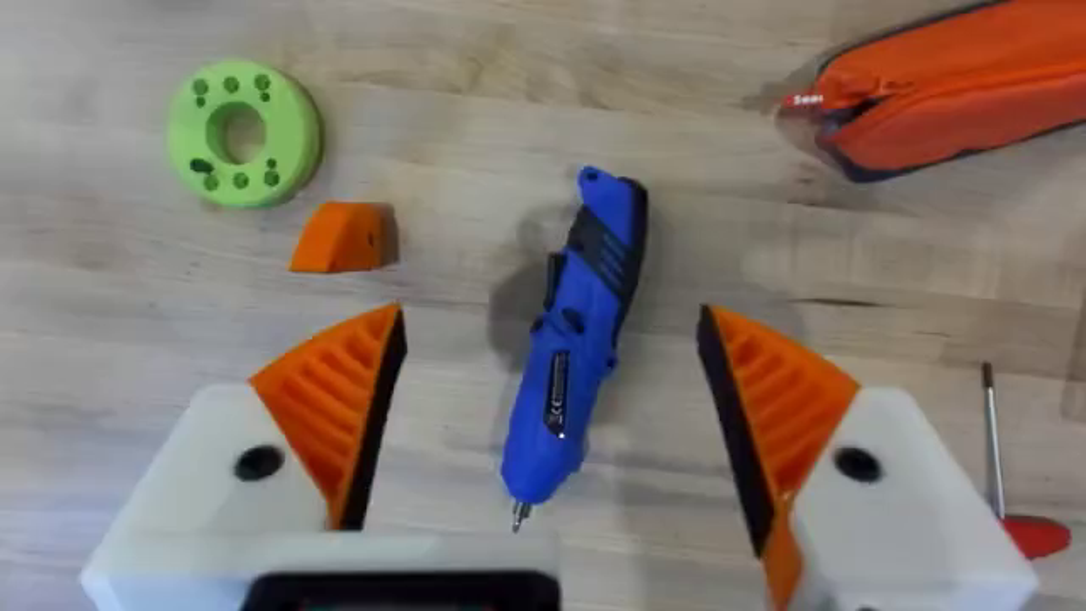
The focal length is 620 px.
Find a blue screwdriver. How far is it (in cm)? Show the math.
Location: (574, 347)
Opposite edges: (533, 505), (617, 177)
Size in pixels = √((617 - 533)² + (505 - 177)²) = 339 px
Physical size ≈ 19.8 cm
Distance from the camera = focal length · physical size / size in pixels = 620 · 19.8 / 339 = 36.2 cm
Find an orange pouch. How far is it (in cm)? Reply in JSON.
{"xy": [951, 94], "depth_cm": 29.6}
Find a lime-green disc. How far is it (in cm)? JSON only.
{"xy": [243, 131], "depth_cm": 38.9}
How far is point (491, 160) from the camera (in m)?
0.389
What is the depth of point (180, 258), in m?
0.400
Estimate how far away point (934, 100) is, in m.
0.299
